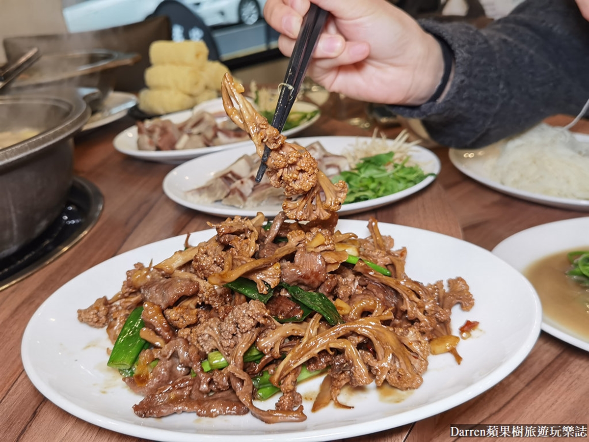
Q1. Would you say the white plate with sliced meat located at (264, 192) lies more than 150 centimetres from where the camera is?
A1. nope

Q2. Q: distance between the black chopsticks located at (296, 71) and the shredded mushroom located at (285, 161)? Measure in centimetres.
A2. 6.7 centimetres

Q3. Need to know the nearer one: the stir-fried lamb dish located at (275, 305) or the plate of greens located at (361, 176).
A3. the stir-fried lamb dish

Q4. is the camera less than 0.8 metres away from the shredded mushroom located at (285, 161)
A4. yep

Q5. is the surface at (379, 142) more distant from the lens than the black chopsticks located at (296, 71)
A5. yep

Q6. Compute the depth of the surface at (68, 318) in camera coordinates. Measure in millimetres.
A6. 475 millimetres

